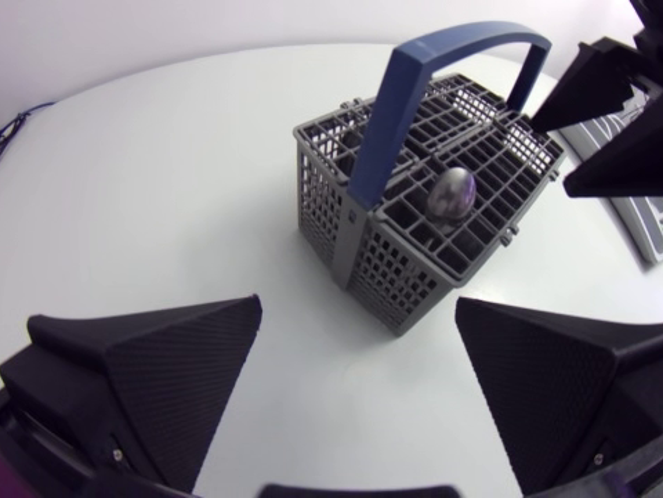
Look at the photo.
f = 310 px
**I'd like the distance from the camera to the spoon @ (452, 194).
A: 552 millimeters B: 1038 millimeters C: 293 millimeters D: 156 millimeters**
D: 156 millimeters

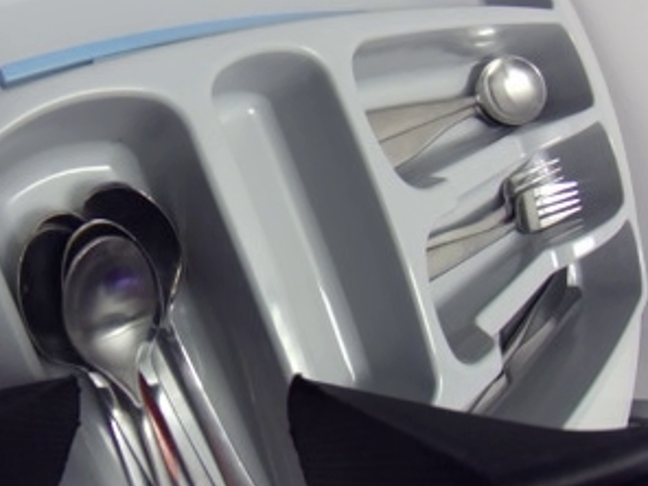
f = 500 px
**I'd like the distance from the camera to the spot at pixel (375, 149).
A: 155 millimeters B: 230 millimeters**
A: 155 millimeters

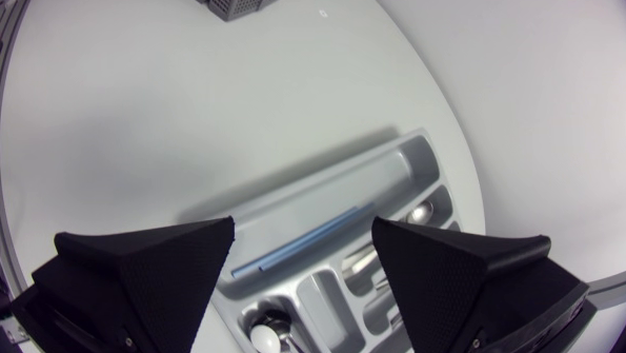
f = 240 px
**I'd like the distance from the camera to the organizer @ (337, 199).
A: 200 millimeters B: 304 millimeters**
B: 304 millimeters

